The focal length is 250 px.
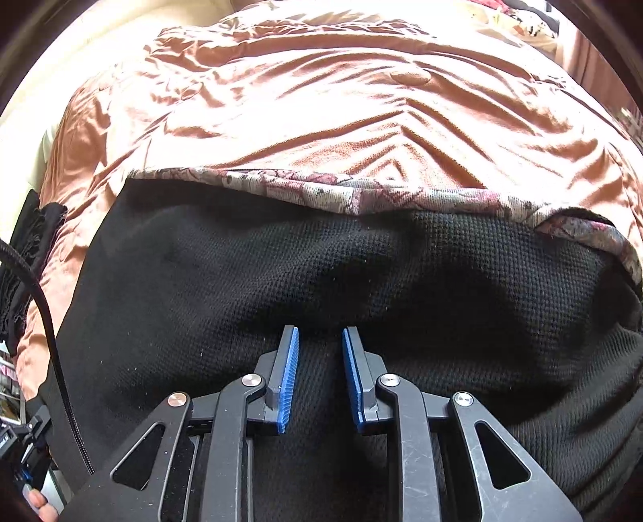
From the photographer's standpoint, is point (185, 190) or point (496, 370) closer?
point (496, 370)

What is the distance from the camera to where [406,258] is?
12.0 centimetres

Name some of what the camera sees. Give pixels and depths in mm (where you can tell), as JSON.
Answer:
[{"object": "brown bedspread", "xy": [321, 100]}, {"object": "black cable", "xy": [52, 341]}, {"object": "black knit pants", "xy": [361, 264], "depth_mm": 124}]

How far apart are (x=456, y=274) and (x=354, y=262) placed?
0.051 m

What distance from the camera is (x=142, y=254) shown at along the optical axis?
0.178m

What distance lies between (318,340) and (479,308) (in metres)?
0.083

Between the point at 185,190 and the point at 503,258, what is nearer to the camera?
the point at 503,258

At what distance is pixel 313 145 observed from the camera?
0.655 feet

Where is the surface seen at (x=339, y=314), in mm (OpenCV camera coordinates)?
(11, 22, 126)

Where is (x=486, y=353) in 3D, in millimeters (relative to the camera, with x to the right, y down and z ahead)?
(85, 42, 101)

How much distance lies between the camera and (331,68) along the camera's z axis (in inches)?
10.09

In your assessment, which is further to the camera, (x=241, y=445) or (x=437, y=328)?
(x=437, y=328)

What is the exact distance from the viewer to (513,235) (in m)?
0.098

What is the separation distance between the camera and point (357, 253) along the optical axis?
0.409ft

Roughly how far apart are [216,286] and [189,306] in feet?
0.076

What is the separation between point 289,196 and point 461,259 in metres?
0.109

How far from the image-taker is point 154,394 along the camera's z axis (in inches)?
4.92

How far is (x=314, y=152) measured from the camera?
196 millimetres
